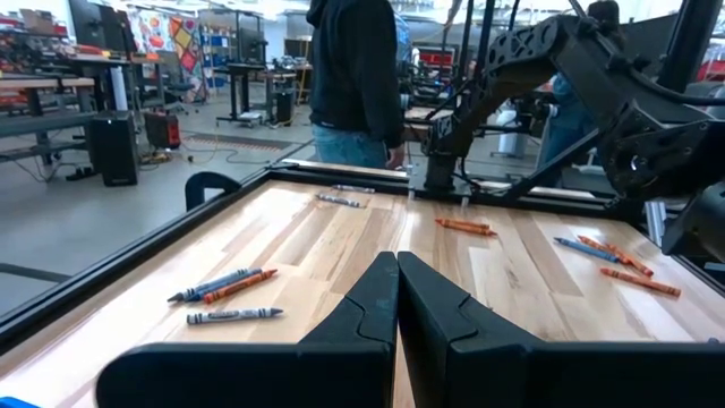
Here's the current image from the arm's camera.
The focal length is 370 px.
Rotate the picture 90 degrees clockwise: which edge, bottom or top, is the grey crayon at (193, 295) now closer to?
Top.

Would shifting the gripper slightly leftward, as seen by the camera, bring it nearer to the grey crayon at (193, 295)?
Yes.

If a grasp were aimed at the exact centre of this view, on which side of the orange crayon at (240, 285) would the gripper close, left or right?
Right.

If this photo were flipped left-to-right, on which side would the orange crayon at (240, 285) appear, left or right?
Right.

